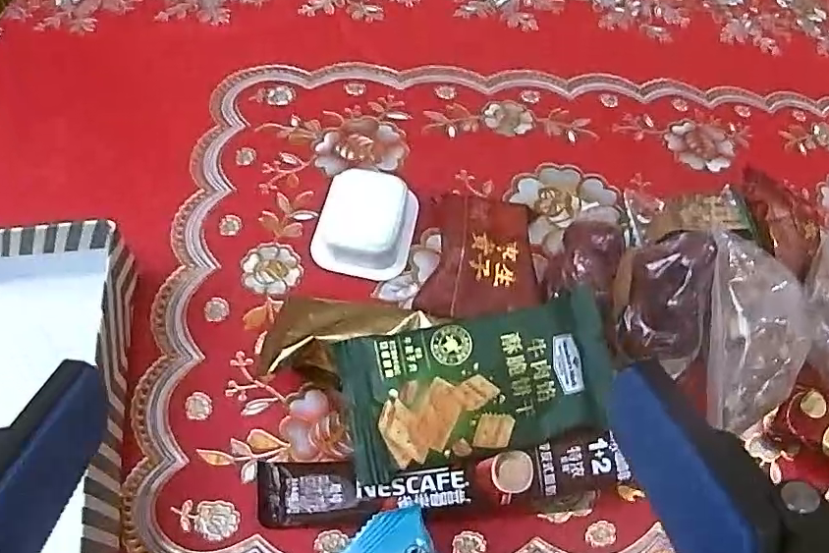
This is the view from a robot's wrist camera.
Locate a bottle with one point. The camera can't see the bottle from here.
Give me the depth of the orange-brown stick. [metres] This image doesn't seem to have an orange-brown stick in it.
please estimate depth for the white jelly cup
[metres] approximately 0.260 meters
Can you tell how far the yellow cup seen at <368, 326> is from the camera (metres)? I can't answer that: there isn't a yellow cup in the photo.
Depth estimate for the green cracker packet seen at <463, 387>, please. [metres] approximately 0.195 meters
